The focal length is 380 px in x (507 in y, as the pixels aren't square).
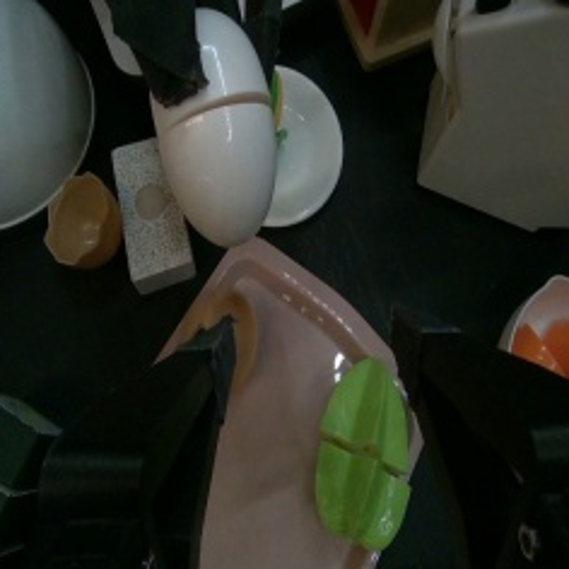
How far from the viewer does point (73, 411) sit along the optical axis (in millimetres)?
270

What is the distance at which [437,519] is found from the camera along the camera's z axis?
26.6 centimetres

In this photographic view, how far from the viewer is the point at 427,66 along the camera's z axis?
14.70 inches

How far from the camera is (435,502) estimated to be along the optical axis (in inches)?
10.55

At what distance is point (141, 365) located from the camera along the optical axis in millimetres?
281

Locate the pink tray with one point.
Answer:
[276, 435]
